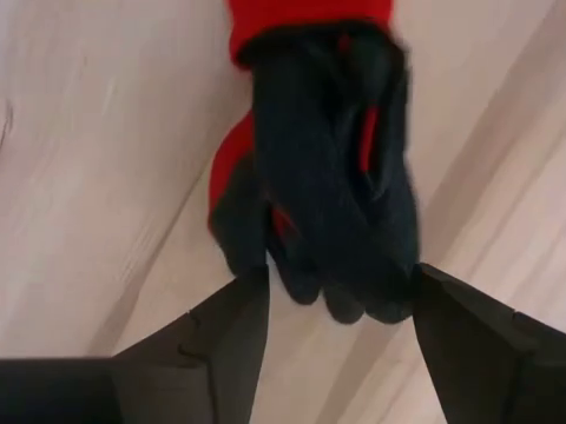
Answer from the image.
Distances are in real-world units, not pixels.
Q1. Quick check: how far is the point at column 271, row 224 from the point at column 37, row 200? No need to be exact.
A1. 11 cm

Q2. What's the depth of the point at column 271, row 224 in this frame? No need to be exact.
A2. 15 cm

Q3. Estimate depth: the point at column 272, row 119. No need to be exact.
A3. 12 cm

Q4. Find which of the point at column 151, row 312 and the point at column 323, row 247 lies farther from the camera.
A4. the point at column 151, row 312

